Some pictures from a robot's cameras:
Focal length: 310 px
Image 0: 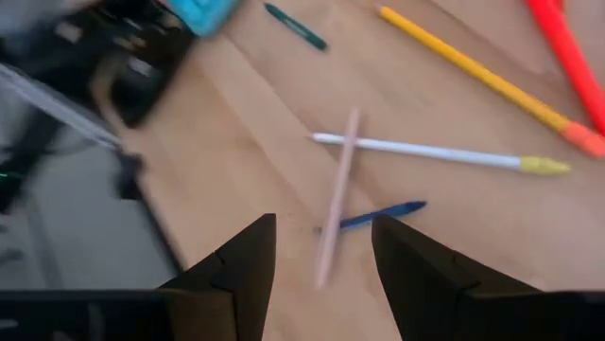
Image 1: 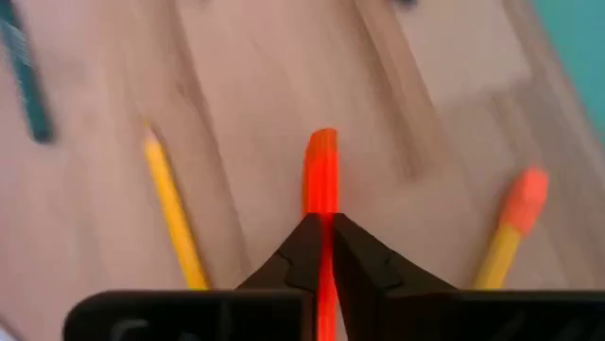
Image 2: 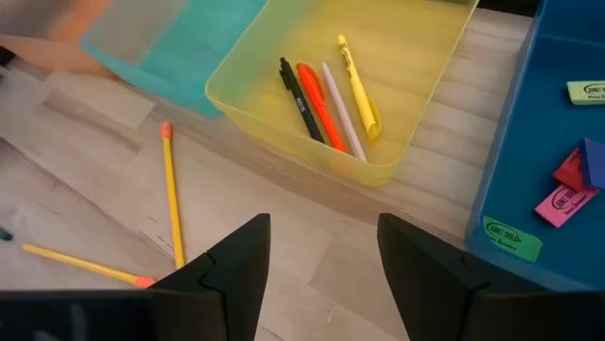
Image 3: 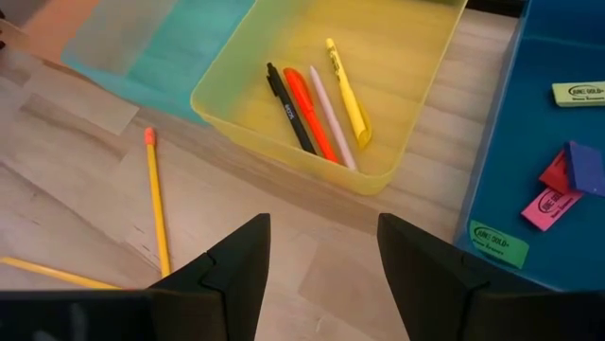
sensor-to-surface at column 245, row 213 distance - 0.292 meters.
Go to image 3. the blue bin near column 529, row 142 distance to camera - 0.265 meters.
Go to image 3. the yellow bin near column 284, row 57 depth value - 0.357 meters.
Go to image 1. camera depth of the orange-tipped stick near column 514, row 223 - 0.114 meters.
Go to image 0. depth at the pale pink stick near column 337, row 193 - 0.250 meters.
